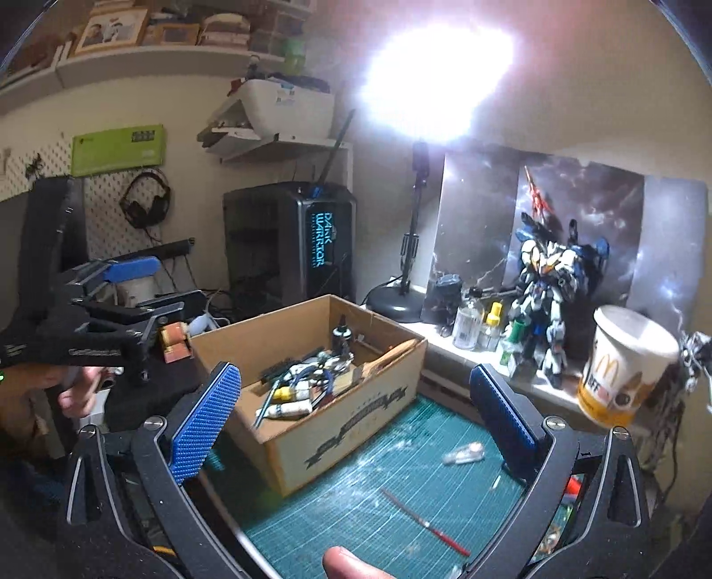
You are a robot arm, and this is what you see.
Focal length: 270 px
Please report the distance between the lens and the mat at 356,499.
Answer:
31.7 centimeters
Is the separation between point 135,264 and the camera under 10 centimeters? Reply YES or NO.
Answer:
NO
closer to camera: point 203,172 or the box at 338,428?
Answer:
The box at 338,428
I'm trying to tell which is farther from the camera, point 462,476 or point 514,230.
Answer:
Point 514,230
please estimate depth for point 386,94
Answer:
59.3 centimeters
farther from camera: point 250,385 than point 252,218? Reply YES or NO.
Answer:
NO
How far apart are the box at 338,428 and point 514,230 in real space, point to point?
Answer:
48.8 centimeters
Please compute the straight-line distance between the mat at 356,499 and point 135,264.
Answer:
41.3 centimeters
